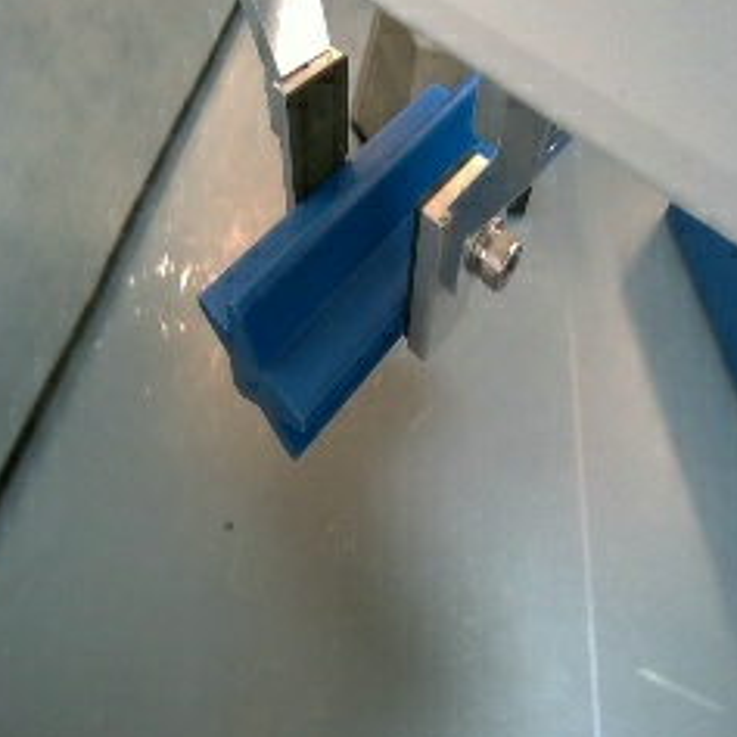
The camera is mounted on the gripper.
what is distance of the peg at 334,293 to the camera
It's about 14.9 cm away.
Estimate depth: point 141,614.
Point 141,614 sits about 18.8 cm away.
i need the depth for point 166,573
About 19.5 cm.
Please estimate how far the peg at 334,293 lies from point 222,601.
I get 10.8 cm.
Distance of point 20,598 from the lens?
Depth: 18.8 cm.
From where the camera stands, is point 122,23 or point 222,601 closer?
That would be point 222,601.
